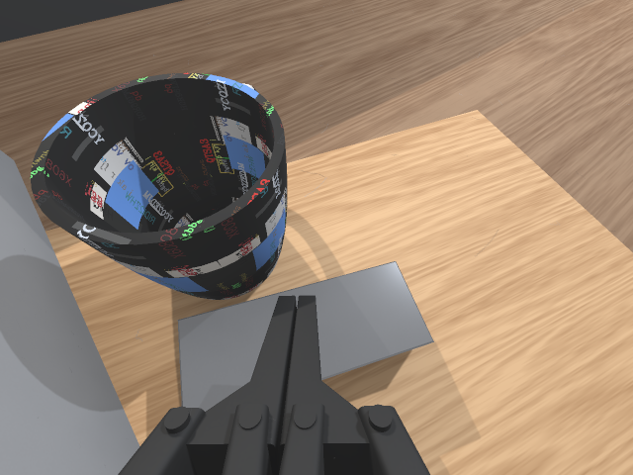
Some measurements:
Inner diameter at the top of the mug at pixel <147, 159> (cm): 8.1
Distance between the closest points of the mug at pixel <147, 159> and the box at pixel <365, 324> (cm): 0.8
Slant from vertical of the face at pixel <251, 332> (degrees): 90
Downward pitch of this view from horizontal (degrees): 61
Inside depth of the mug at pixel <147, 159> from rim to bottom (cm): 8.7
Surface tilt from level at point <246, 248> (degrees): 88
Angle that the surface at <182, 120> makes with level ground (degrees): 89
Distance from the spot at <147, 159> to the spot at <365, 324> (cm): 14.2
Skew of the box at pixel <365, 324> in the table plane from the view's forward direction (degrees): 69
